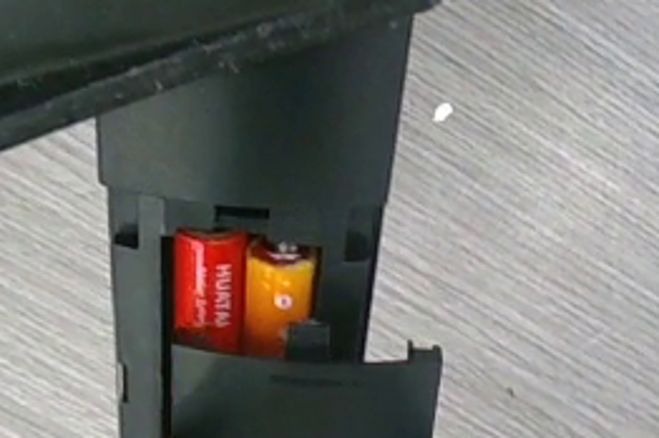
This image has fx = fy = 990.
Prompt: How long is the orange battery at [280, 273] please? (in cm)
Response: 1.6 cm

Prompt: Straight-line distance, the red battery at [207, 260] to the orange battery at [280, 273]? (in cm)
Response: 1.0 cm

